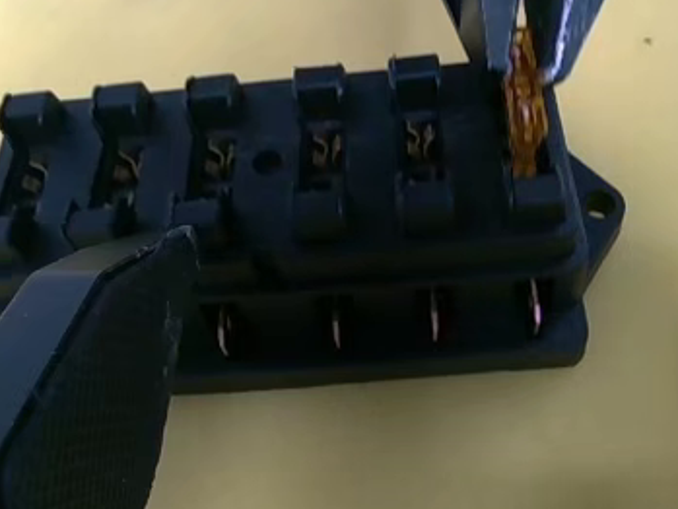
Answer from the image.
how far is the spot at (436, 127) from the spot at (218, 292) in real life 41 mm
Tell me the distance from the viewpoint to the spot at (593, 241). 120 mm
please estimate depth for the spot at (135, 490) 84 mm
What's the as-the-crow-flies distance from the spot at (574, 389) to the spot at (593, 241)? 24 mm
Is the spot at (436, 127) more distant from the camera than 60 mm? Yes
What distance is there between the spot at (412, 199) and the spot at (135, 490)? 49 mm
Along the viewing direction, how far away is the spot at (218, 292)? 115 mm
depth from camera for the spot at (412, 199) 103 mm
